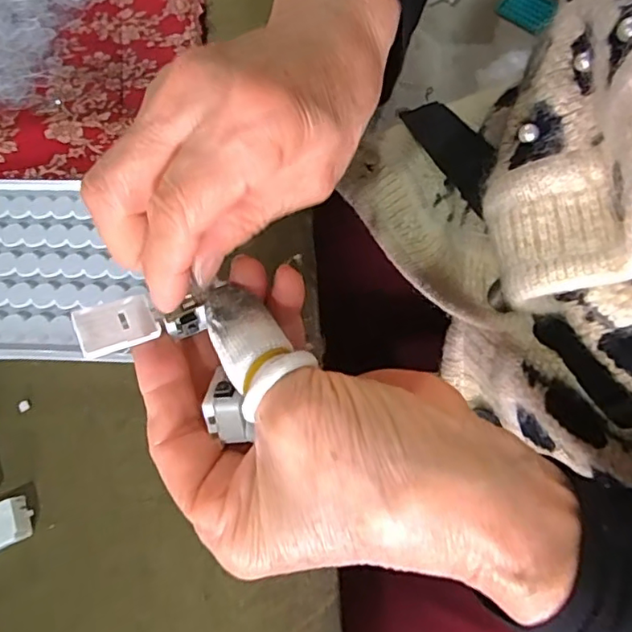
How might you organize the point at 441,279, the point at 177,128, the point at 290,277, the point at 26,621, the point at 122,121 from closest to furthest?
the point at 177,128 < the point at 290,277 < the point at 26,621 < the point at 122,121 < the point at 441,279

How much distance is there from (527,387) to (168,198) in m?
0.21

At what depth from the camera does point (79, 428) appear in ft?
0.88

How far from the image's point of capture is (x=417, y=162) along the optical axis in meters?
0.39

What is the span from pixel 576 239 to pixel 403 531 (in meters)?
0.12

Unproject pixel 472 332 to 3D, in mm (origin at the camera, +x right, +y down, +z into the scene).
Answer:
(86, 6, 315)

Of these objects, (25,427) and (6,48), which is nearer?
(25,427)

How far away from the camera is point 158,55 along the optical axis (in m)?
0.31

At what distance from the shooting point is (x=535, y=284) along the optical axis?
20.9 cm

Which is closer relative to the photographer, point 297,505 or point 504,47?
point 297,505

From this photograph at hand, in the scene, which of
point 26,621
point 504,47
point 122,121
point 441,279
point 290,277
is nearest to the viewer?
point 290,277

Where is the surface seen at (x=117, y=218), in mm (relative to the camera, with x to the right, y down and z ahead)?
(-65, -33, 176)

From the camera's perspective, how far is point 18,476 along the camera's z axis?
0.870ft

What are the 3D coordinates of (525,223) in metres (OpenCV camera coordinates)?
(0.081, -0.037, 0.214)

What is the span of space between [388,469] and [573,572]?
6.6 cm

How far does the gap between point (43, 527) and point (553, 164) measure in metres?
0.27

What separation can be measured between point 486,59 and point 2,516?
1.26 metres

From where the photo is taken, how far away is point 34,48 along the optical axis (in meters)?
0.30

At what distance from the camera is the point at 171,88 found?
6.28 inches

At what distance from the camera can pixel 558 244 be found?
0.21 m

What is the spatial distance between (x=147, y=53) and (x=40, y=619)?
0.29 m

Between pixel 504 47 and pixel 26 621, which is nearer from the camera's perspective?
pixel 26 621

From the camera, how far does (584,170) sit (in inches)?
8.10
